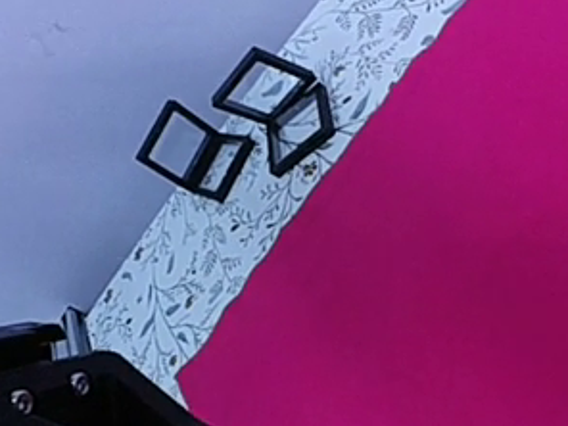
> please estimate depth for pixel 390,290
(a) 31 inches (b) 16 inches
b
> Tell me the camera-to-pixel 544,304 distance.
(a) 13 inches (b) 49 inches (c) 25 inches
a
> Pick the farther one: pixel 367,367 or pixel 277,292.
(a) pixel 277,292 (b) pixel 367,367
a
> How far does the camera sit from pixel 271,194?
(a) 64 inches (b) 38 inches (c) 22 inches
c
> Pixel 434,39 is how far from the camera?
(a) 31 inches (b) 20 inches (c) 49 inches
b
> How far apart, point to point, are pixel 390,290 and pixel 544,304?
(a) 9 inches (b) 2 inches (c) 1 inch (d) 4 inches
d
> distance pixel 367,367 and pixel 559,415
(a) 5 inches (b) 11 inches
a
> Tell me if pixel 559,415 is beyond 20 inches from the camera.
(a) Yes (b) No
b
